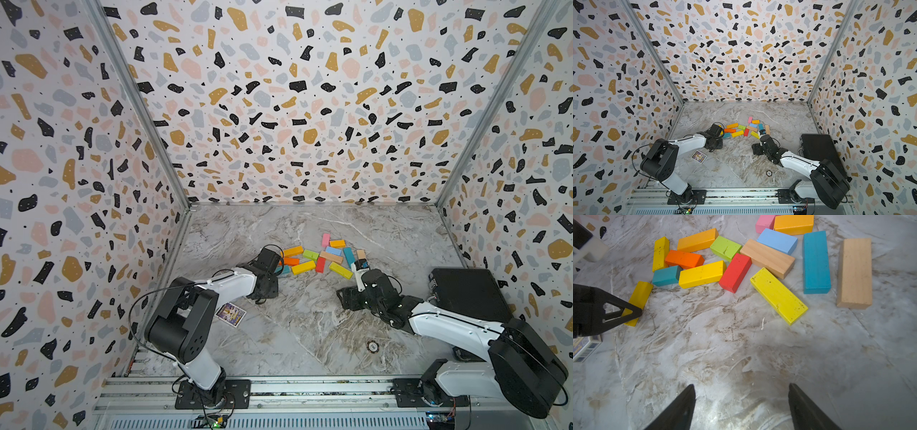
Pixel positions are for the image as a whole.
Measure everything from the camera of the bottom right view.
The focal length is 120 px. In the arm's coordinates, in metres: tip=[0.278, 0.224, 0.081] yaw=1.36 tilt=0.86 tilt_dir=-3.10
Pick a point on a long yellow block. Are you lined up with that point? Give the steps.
Long yellow block: pixel (778, 295)
Spot straight below the gripper: (758, 383)
Error right in the picture ≈ 0.036 m
Error up in the picture ≈ 0.105 m
Picture right, in the arm's axes = (cos(yaw), sin(yaw)) = (cos(1.36), sin(1.36)) = (0.209, 0.978)
Picture up, in the arm's axes = (-sin(yaw), cos(yaw)) = (-0.978, 0.209)
Move = error right × picture right + error up × picture up = 0.036 × (0.209, 0.978) + 0.105 × (-0.978, 0.209) = (-0.095, 0.057) m
Goal = tip + move = (0.278, 0.224) + (-0.095, 0.057) = (0.183, 0.281) m
Distance to move = √((-0.095)² + 0.057²) = 0.111 m
Lined up (within 0.02 m)? 0.111 ≥ 0.02, so no
